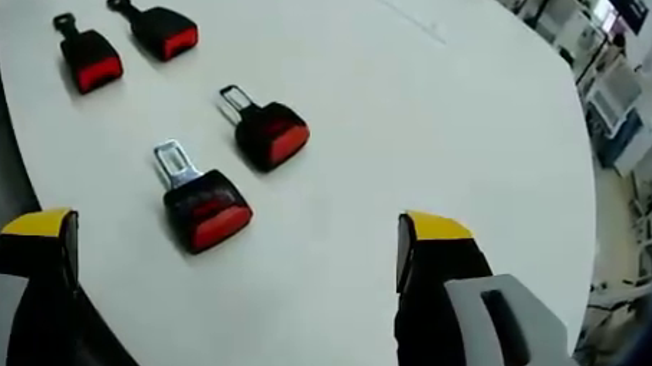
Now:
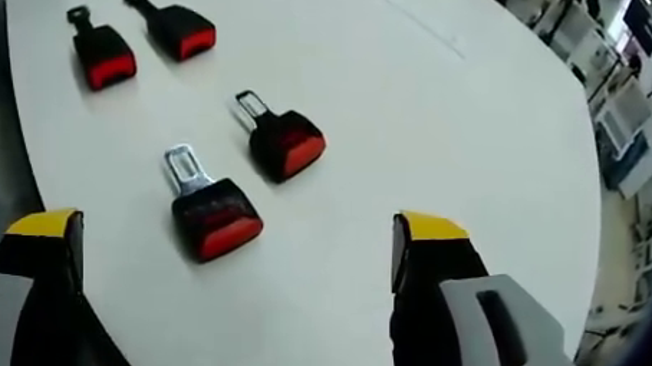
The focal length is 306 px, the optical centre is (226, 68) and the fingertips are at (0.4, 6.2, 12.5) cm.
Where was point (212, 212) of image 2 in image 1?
[202, 203]
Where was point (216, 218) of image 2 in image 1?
[206, 209]
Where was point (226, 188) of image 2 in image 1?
[214, 179]
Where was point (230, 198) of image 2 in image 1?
[219, 189]
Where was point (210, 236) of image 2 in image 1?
[201, 226]
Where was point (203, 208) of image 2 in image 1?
[193, 200]
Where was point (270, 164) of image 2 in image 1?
[256, 154]
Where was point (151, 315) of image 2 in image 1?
[149, 307]
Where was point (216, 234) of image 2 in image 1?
[207, 225]
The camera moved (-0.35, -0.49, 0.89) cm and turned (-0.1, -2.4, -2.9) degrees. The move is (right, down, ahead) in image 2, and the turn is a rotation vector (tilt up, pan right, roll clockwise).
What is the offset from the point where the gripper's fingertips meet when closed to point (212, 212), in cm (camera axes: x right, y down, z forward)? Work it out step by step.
Match in image 1: (202, 203)
Lens distortion: too large to triangulate
Estimated depth ≈ 18.3 cm
Right of the camera ≈ -0.9 cm
Down from the camera ≈ 9.4 cm
From the fingertips = (right, down, depth) - fingertips = (-0.9, 9.4, 18.3) - (0.4, 6.2, 12.5) = (-1.3, 3.2, 5.8) cm
Would the fingertips close on that exact spot? no
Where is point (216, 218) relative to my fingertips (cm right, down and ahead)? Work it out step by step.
Match in image 1: (206, 209)
Lens distortion: too large to triangulate
Estimated depth ≈ 18.1 cm
Right of the camera ≈ -0.6 cm
Down from the camera ≈ 9.8 cm
From the fingertips = (right, down, depth) - fingertips = (-0.6, 9.8, 18.1) - (0.4, 6.2, 12.5) = (-1.0, 3.6, 5.6) cm
Would the fingertips close on that exact spot? no
